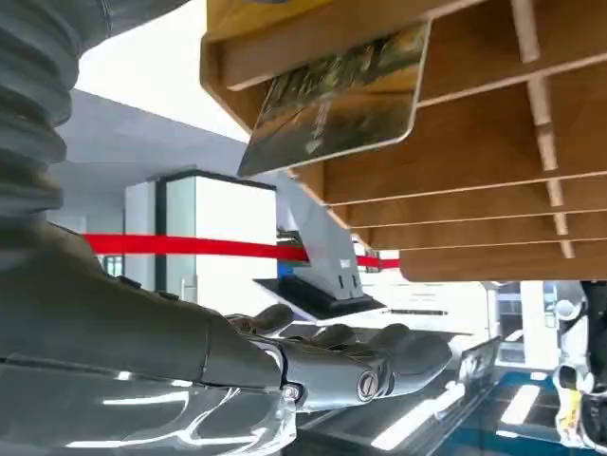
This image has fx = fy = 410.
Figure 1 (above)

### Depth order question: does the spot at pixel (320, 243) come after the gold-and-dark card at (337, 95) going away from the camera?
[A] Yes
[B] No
[A]

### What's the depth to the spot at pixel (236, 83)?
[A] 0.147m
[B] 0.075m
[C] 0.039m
[A]

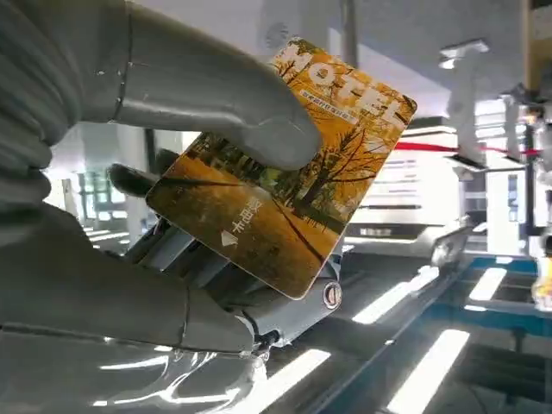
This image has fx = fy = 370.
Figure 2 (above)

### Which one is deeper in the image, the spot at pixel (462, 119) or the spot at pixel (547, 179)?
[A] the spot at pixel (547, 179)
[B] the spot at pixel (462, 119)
[B]

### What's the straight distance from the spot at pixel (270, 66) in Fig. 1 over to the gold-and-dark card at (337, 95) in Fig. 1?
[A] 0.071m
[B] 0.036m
[B]

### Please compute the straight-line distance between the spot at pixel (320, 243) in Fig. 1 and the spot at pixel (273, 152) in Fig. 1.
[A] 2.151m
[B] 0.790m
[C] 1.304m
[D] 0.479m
[C]

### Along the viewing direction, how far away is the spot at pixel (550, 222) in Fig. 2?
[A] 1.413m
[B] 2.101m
[A]

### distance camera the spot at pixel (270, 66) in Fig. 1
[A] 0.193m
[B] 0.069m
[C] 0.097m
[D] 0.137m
[D]

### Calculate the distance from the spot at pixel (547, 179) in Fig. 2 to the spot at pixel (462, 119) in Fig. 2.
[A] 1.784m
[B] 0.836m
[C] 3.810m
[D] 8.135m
[A]

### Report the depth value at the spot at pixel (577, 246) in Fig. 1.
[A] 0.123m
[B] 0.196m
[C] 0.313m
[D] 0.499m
[B]

